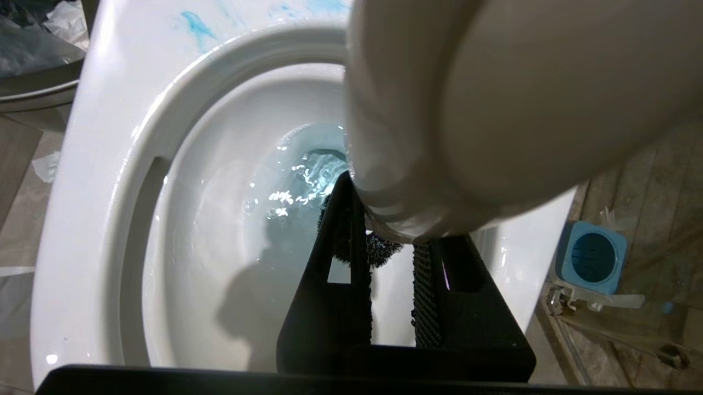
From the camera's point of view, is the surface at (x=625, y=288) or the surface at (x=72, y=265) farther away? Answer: The surface at (x=625, y=288).
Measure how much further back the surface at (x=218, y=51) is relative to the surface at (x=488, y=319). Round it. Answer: ~18 cm.
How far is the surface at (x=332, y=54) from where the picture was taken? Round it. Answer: ~31 cm.
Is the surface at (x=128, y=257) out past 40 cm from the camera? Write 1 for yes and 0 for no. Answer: 0
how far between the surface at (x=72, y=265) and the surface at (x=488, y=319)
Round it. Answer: ~27 cm.
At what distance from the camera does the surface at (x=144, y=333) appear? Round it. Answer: ~29 cm.
